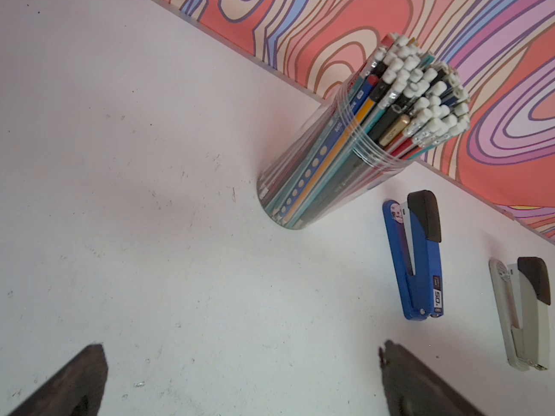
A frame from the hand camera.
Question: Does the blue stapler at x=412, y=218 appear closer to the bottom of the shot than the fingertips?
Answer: No.

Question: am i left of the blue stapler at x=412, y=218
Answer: yes

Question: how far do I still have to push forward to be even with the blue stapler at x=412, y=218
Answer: 259 millimetres forward.

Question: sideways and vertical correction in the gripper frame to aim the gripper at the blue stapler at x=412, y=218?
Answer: 222 millimetres right, 101 millimetres down.

